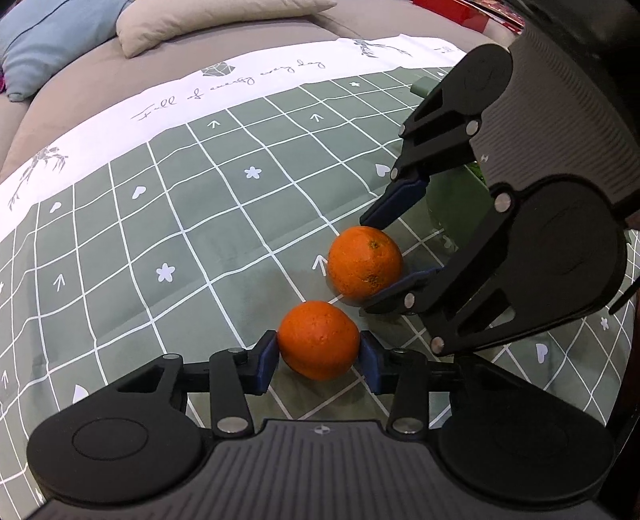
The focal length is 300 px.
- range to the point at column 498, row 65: 9.0 centimetres
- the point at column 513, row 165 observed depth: 8.6 centimetres
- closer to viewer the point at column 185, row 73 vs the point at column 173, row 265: the point at column 173, row 265
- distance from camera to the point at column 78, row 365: 14.1 centimetres
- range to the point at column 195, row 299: 17.7 centimetres
